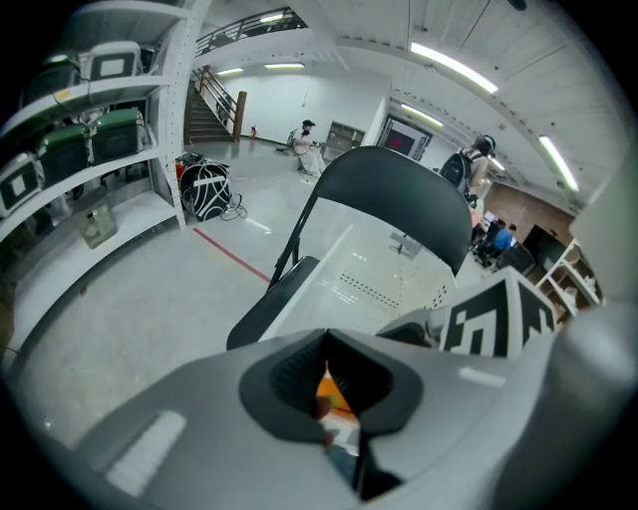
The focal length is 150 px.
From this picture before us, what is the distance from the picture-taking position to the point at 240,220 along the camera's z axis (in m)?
1.182

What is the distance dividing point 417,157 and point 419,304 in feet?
22.093

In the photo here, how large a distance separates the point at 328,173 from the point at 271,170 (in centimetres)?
262.0

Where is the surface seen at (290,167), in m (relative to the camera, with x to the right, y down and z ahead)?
(-0.688, -1.790, 2.805)

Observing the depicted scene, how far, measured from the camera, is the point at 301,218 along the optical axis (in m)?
0.387

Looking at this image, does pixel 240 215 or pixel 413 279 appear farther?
pixel 240 215

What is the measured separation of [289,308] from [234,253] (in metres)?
0.977

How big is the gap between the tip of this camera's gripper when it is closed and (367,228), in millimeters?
270

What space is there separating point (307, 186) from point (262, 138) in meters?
3.289

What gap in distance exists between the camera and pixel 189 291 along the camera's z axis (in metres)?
0.637

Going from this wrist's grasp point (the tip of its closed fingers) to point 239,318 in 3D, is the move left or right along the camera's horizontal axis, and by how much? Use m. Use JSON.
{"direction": "left", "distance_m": 0.422}

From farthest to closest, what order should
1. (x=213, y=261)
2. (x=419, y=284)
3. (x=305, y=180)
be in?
(x=305, y=180) → (x=213, y=261) → (x=419, y=284)

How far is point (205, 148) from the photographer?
2046 millimetres

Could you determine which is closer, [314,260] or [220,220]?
[314,260]

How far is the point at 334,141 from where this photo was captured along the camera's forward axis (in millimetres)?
3217

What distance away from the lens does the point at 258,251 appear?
100.1 centimetres

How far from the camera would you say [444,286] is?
27.4 centimetres

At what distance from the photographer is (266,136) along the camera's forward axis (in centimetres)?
368.3

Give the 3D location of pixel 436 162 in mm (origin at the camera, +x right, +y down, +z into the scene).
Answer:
(4055, -3332, 4189)

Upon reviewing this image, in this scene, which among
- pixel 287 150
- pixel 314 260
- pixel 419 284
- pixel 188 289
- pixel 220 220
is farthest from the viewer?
pixel 287 150

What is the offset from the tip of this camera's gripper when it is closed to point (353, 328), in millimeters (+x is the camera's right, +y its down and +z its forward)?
(65, 132, 241)

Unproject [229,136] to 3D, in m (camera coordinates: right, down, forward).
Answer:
(-2.310, -2.891, 2.760)

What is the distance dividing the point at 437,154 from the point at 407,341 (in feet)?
21.860

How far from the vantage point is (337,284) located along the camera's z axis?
428mm

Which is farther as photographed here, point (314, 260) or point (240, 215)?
point (240, 215)

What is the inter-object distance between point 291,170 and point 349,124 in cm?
194.1

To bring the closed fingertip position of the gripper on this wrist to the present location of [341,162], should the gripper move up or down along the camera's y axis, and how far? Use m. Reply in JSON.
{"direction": "up", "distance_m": 0.287}
